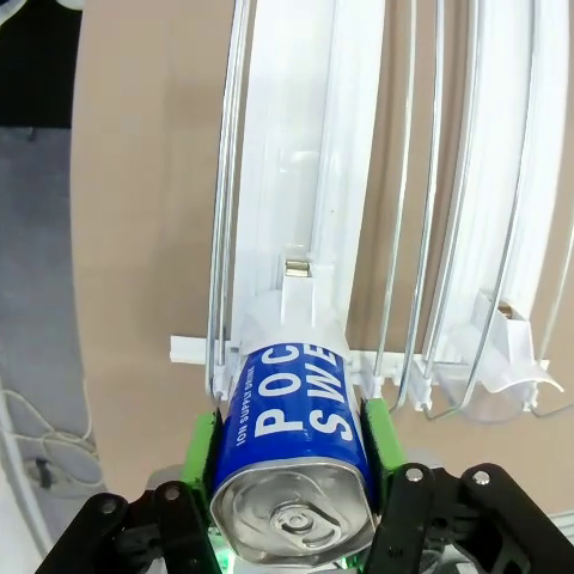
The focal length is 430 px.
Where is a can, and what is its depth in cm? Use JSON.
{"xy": [291, 496], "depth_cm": 10.4}
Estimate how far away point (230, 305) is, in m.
0.24
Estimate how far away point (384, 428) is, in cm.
12.3
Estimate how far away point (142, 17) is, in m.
0.19
